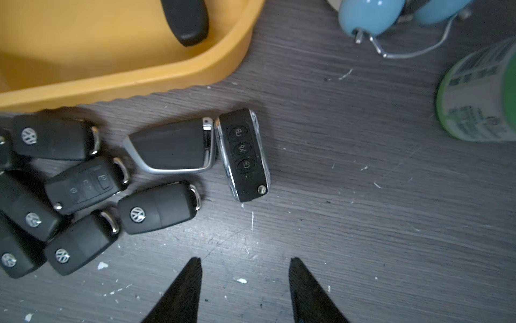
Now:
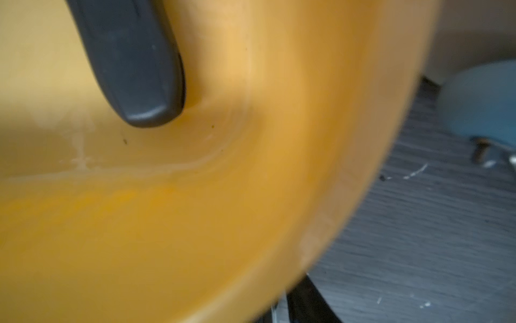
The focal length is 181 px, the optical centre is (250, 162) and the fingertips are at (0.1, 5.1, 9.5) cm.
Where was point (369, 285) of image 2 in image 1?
[325, 155]
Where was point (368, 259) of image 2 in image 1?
[322, 135]
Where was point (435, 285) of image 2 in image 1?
[368, 153]
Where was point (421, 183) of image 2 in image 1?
[350, 81]
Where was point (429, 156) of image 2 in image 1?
[353, 64]
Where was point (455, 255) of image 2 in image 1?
[378, 130]
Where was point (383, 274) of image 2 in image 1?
[334, 146]
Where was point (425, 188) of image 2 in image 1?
[353, 85]
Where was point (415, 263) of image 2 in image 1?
[354, 137]
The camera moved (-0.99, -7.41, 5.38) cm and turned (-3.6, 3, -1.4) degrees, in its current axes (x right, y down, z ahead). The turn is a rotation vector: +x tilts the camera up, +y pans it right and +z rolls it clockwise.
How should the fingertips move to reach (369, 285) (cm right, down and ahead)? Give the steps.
In image 1: (325, 155)
Lens distortion: small
With the camera's turn undone = (325, 155) rotated by (3.6, -3, 1.4) degrees = (315, 146)
Shift in y = 146 - 285 = -139 px
Pixels from centre = 146 - 162 = -16 px
Depth = (focal length × move down - pixels from centre × move ahead) / shift = (181 × (-7.41) - (-16) × 5.38) / (-139) = (-1341.21 - (-86.08)) / (-139) = -1255.13 / (-139) = 9.0 cm
Right of the camera ≈ 5.9 cm
Down from the camera ≈ 5.7 cm
From the fingertips = (right, down, depth) - fingertips = (5.9, 5.7, 9.0) - (0.1, 5.1, 9.5) = (5.8, 0.6, -0.5) cm
Between the fingers? no
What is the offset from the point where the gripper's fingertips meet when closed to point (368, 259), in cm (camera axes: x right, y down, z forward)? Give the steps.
In image 1: (322, 135)
Lens distortion: small
With the camera's turn undone = (322, 135) rotated by (3.6, -3, 1.4) degrees = (313, 126)
Shift in y = 126 - 259 = -133 px
Pixels from centre = 126 - 162 = -36 px
Depth = (focal length × move down - pixels from centre × move ahead) / shift = (181 × (-7.41) - (-36) × 5.38) / (-133) = (-1341.21 - (-193.68)) / (-133) = -1147.53 / (-133) = 8.6 cm
Right of the camera ≈ 5.7 cm
Down from the camera ≈ 4.3 cm
From the fingertips = (right, down, depth) - fingertips = (5.7, 4.3, 8.6) - (0.1, 5.1, 9.5) = (5.6, -0.8, -0.9) cm
Between the fingers? no
